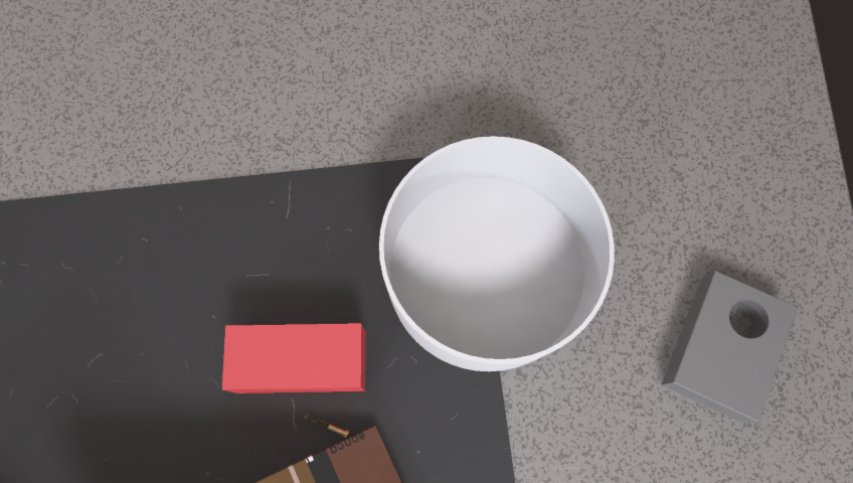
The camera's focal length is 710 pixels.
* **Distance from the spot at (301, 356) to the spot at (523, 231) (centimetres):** 14.7
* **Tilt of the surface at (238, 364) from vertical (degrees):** 90
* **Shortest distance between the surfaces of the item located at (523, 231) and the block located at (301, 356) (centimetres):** 2.0
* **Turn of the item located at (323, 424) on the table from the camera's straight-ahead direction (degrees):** 69
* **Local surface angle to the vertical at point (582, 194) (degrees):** 1
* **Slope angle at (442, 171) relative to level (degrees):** 88
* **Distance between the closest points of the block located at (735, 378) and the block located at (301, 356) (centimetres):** 16.8
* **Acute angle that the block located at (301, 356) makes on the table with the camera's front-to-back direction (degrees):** 87
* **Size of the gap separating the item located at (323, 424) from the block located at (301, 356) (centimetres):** 1.2
